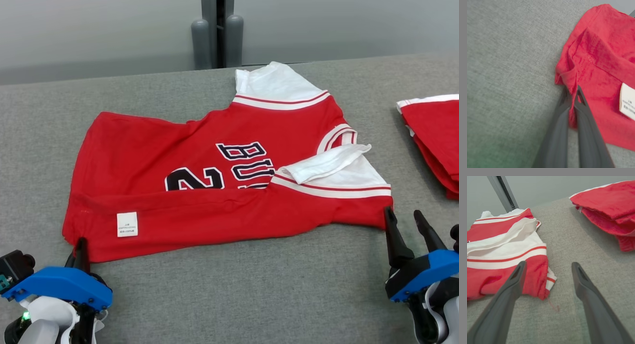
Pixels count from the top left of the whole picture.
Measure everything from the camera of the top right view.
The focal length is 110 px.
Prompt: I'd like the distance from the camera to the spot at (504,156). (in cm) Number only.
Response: 7.6

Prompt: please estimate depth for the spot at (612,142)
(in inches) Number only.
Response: 3.8

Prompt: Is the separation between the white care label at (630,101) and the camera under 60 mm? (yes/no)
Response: no

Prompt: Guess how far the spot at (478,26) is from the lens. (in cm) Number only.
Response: 10.1

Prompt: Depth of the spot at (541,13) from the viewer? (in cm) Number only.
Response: 13.2

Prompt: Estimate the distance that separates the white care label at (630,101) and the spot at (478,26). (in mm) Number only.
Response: 153

